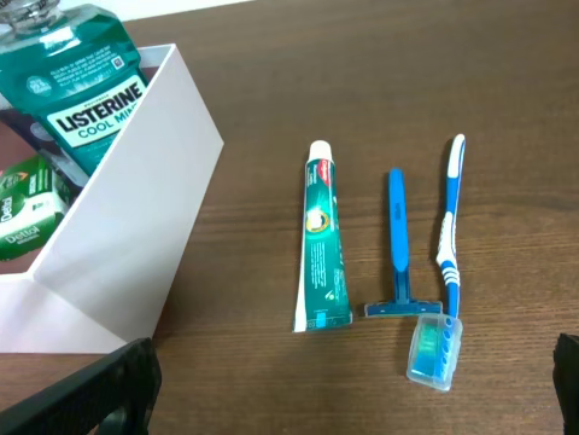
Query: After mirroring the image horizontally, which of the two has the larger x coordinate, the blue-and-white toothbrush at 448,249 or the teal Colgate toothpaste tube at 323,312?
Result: The teal Colgate toothpaste tube.
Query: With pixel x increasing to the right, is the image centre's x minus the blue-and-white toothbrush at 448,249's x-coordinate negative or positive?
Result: Negative.
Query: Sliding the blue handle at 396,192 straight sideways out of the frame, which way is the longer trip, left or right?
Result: Left.
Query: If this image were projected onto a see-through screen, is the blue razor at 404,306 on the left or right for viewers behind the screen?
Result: Left.
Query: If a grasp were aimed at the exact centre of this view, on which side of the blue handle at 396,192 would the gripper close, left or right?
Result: Left.
